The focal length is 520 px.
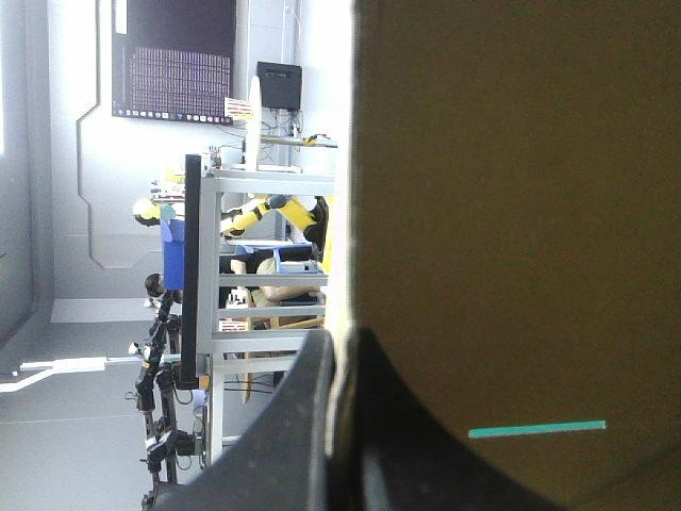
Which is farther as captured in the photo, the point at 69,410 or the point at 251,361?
the point at 69,410

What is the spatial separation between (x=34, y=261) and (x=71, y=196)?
683mm

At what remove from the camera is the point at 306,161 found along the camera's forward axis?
460.3 cm

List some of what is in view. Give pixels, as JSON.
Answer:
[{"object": "board", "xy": [511, 213]}]

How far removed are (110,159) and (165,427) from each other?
3.32 metres

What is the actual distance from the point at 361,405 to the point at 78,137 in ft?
17.05

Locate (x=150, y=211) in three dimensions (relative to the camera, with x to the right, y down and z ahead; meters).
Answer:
(-1.157, -0.110, 3.291)

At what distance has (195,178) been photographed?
171.2cm

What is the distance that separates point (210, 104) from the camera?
487.2cm

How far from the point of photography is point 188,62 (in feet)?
15.56

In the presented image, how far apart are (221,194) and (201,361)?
2.145 feet

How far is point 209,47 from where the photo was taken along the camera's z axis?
4750mm

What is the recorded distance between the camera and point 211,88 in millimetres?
4844

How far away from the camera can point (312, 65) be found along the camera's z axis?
468.2 cm

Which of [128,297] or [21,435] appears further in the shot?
[128,297]

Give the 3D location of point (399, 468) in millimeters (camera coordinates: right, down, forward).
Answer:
(8, 30, 66)

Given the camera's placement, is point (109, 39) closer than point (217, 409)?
No

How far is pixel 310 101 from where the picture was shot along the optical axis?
15.463ft
